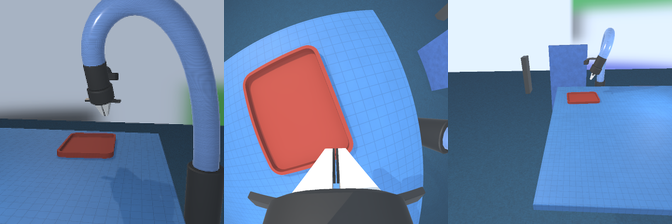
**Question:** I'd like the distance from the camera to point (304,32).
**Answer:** 22.2 cm

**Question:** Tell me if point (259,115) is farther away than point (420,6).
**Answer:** no

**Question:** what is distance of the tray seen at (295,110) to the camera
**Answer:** 21.9 cm

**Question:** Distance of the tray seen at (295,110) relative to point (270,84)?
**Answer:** 7.7 cm

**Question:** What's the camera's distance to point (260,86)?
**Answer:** 21.7 cm

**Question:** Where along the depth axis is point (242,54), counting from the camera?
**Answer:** 21.7 cm

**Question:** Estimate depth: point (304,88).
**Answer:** 22.0 cm

